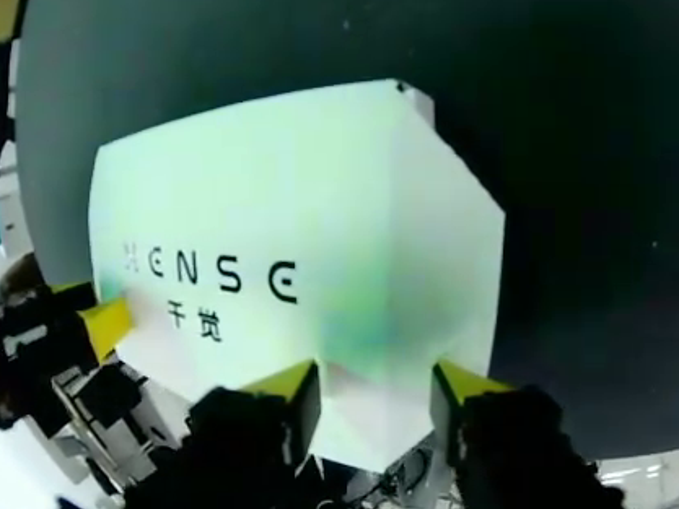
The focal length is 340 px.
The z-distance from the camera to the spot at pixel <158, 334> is 16.4 centimetres.
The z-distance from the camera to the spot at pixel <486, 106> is 11.4 centimetres.
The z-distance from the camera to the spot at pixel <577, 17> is 8.3 centimetres.
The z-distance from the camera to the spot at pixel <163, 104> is 18.5 centimetres.
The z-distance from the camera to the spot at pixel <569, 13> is 8.4 centimetres.
